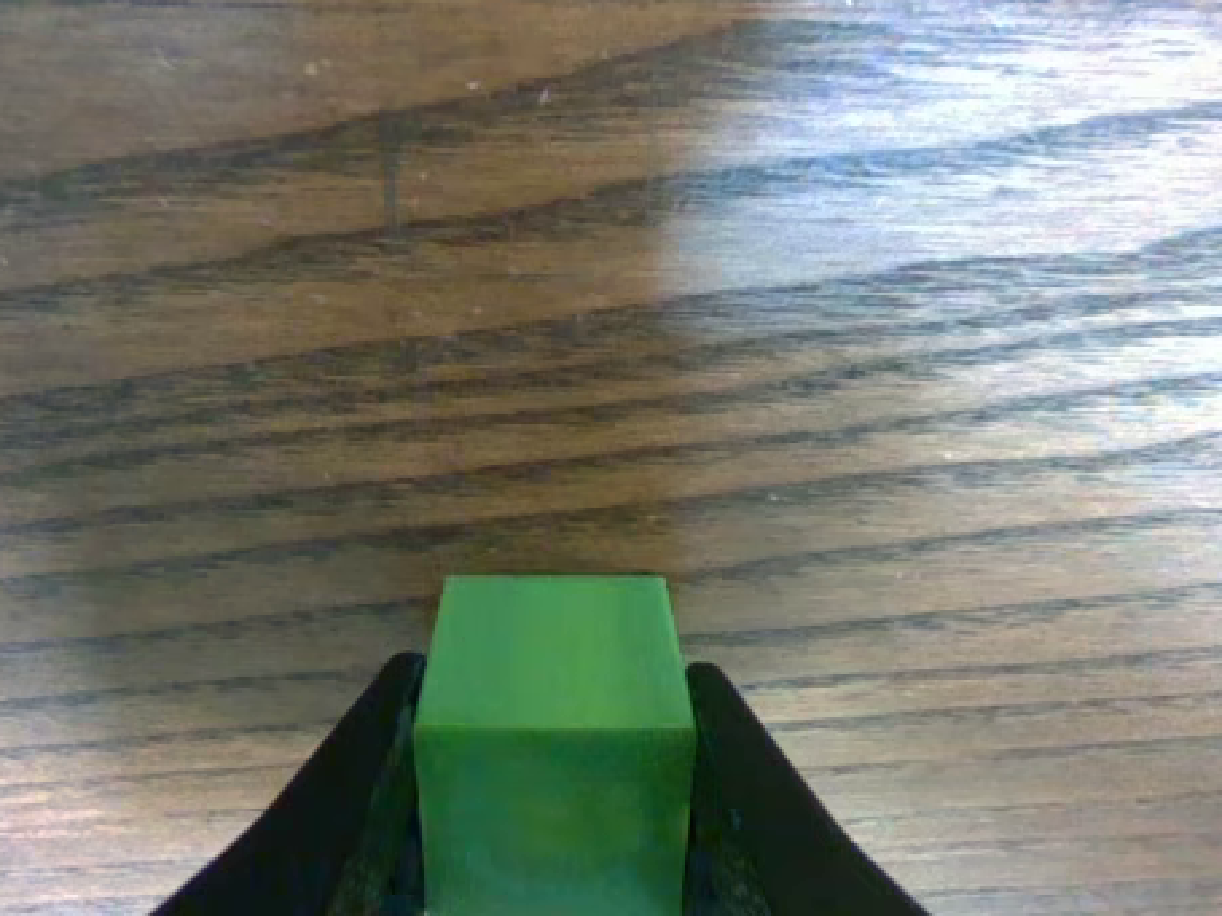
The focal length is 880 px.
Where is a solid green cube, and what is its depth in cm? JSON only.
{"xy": [554, 726], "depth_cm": 7.8}
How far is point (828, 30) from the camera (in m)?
0.081
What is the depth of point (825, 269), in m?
0.090
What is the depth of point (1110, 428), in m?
0.097
